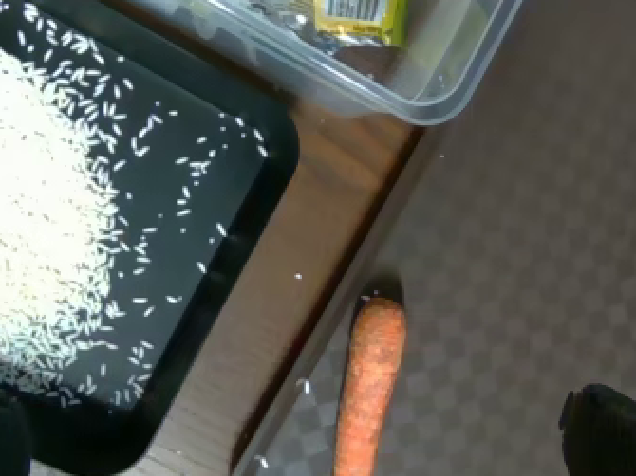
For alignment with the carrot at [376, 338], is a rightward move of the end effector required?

Yes

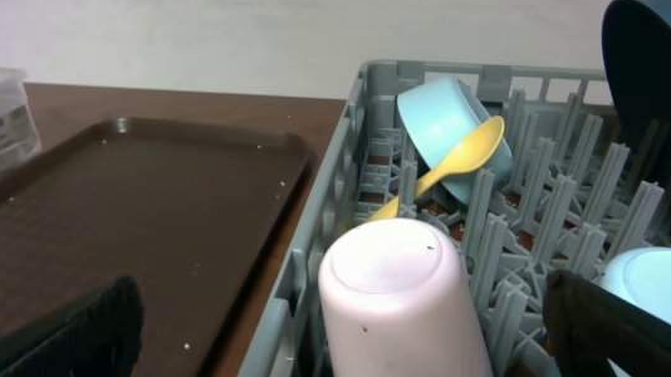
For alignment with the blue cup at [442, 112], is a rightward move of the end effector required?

Yes

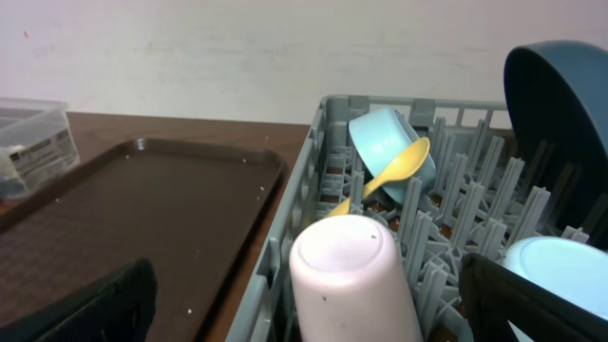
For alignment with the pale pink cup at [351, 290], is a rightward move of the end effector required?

Yes

